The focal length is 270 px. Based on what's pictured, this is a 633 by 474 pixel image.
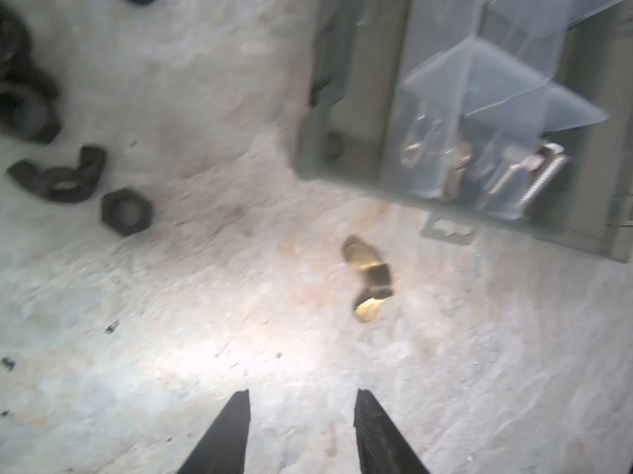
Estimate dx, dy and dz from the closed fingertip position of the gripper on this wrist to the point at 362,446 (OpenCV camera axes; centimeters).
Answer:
(2.0, 0.7, -0.9)

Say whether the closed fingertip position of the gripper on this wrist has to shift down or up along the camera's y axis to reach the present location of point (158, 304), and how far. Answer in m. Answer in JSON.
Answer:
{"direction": "up", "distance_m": 0.019}

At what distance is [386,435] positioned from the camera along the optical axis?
7.2cm

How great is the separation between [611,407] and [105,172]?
634 mm

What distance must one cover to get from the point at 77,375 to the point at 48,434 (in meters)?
0.03

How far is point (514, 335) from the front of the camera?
0.28 m

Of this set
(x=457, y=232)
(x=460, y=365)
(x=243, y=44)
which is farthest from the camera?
(x=460, y=365)

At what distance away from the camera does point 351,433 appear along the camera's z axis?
21.0cm

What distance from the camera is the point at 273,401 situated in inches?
7.12

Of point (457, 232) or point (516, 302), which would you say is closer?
point (457, 232)

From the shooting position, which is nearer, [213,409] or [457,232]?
[213,409]

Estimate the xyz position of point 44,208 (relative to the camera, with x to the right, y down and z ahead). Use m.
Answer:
(-0.132, -0.013, 0.123)

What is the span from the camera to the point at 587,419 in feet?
1.19

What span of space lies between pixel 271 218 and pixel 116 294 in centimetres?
9.4

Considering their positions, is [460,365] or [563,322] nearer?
[460,365]

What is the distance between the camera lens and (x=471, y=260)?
241 millimetres

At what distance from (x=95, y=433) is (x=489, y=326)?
12.49 inches

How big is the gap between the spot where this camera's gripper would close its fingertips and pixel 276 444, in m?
0.13

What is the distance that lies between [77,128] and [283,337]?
0.16m

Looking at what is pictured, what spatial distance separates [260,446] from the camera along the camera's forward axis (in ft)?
0.59

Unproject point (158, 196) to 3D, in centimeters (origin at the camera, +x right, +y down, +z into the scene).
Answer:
(-8.6, -2.0, 14.1)

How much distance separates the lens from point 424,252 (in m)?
0.22

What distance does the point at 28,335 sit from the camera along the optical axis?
124 millimetres

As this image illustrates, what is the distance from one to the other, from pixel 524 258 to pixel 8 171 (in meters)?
0.38

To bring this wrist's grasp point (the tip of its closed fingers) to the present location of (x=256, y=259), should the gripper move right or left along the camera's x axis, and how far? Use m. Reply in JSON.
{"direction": "left", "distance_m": 0.033}

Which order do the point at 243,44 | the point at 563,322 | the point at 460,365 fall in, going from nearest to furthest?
the point at 243,44 → the point at 460,365 → the point at 563,322

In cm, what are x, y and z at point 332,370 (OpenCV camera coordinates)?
(1.1, 9.5, 19.7)
